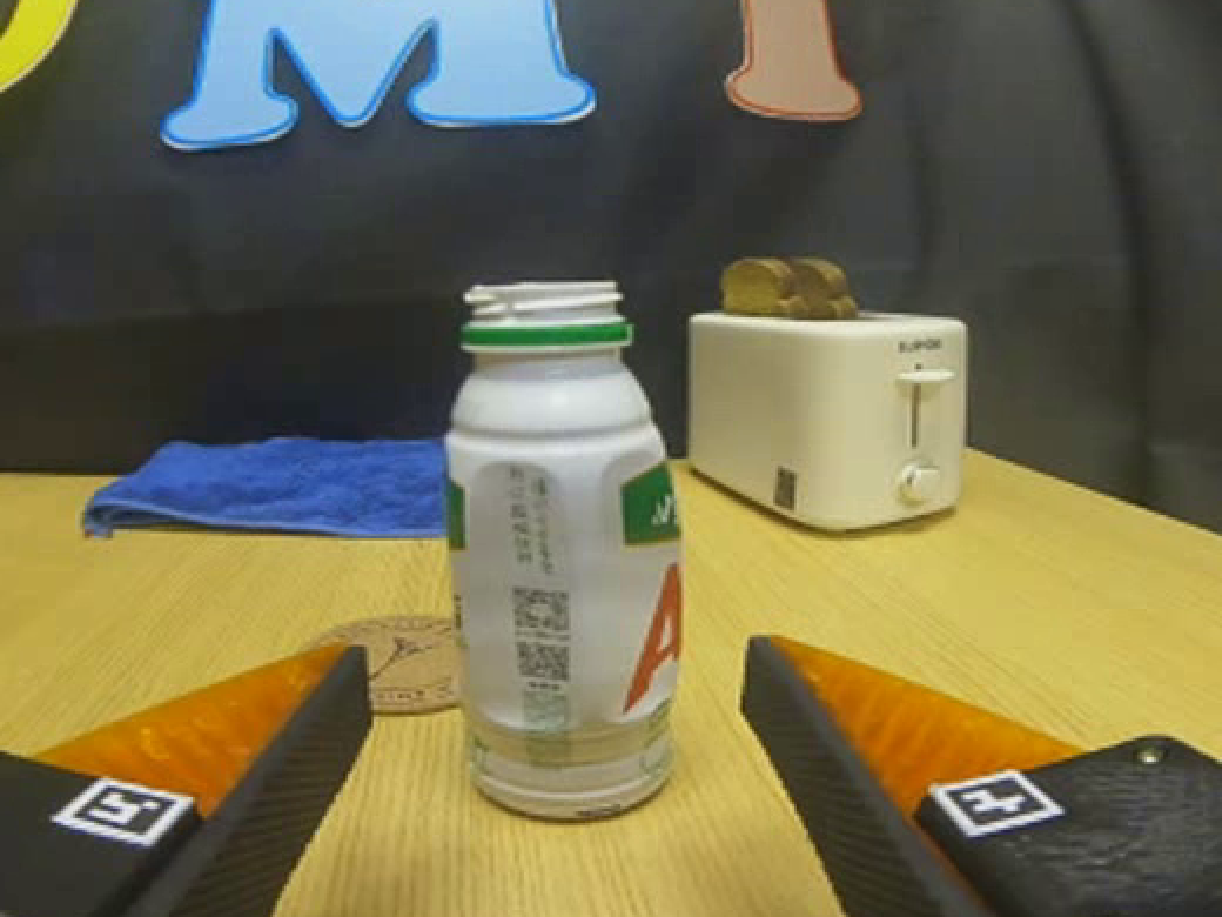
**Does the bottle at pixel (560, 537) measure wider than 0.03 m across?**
Yep

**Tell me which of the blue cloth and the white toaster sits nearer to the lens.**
The white toaster

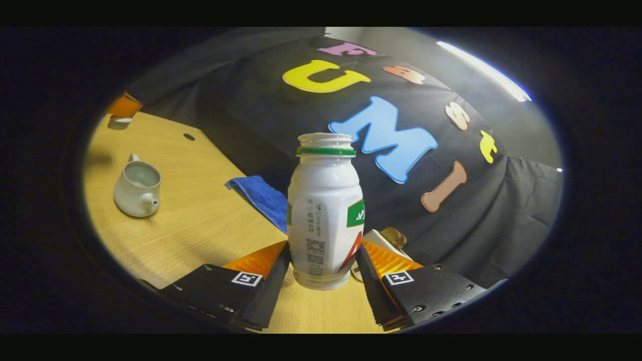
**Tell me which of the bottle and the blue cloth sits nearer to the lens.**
The bottle

